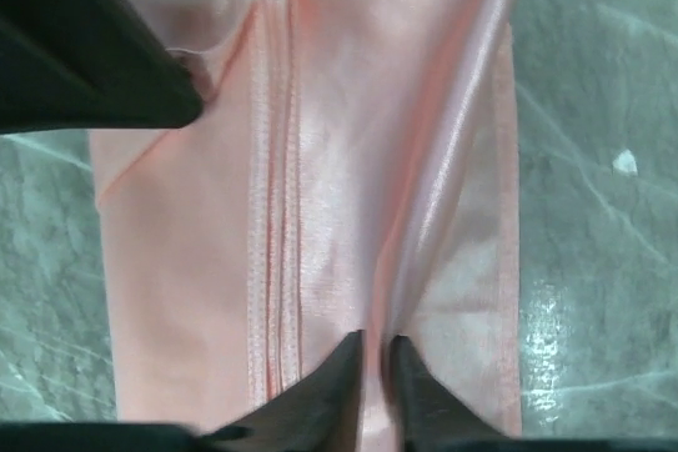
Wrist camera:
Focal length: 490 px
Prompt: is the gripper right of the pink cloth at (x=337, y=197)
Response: yes

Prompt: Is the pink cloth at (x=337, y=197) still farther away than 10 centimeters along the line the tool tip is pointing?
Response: no

